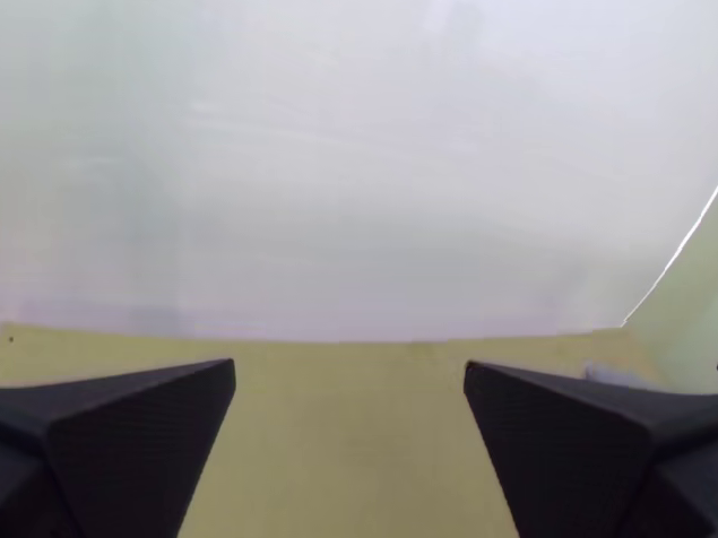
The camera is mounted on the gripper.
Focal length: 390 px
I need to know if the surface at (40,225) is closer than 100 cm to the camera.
Yes
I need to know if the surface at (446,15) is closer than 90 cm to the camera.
Yes
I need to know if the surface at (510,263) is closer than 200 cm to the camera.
Yes
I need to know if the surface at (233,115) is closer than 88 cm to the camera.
Yes
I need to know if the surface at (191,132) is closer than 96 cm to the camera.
Yes
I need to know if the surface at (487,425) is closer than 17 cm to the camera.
Yes
